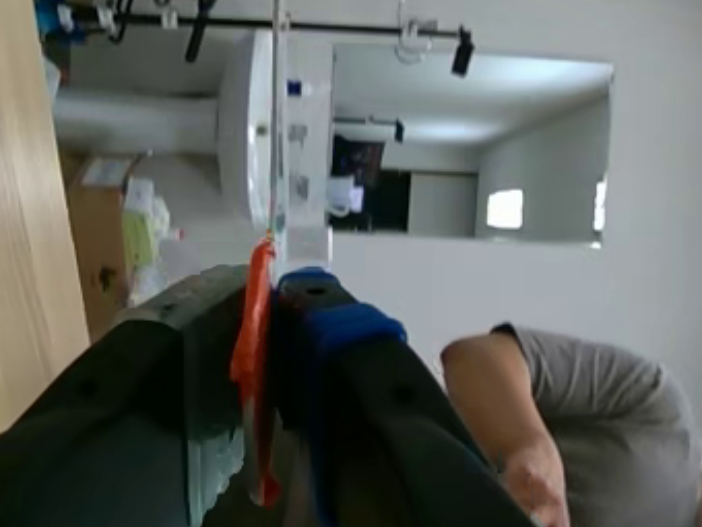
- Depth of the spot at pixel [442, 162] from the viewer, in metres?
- It's roughly 2.496 metres from the lens.
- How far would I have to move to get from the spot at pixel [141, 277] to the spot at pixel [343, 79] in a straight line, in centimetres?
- That's roughly 85.2 centimetres.
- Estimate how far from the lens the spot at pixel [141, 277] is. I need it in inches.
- The depth is 83.7 inches.
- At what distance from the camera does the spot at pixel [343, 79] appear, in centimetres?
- Roughly 243.7 centimetres.
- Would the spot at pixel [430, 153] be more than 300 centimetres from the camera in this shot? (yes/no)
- no
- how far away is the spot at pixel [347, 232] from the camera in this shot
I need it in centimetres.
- The depth is 232.2 centimetres.
